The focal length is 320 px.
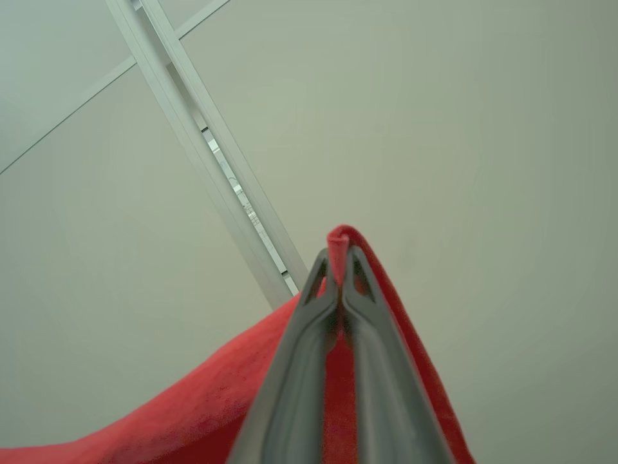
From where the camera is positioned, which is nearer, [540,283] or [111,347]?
[540,283]

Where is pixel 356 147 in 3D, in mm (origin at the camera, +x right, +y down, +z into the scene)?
(79, -137, 510)

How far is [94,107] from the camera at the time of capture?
0.584m

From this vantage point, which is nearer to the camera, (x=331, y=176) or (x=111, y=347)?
(x=331, y=176)

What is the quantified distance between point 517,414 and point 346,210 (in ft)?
1.335

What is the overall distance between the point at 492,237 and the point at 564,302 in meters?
0.142

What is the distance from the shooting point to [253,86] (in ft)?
1.756

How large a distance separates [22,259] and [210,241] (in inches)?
15.46

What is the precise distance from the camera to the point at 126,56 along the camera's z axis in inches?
21.53

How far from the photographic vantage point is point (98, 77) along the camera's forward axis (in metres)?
0.554

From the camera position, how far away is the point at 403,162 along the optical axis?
0.496 m

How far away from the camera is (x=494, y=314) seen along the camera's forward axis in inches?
18.26

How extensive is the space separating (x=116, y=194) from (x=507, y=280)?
67.6cm

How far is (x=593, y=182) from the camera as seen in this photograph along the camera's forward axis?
43.6 cm

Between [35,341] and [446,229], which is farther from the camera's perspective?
[35,341]

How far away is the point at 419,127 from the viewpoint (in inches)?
19.30

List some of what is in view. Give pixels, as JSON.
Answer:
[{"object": "garment", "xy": [206, 406]}]

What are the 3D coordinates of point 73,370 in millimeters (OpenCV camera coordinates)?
(-443, 260, 606)
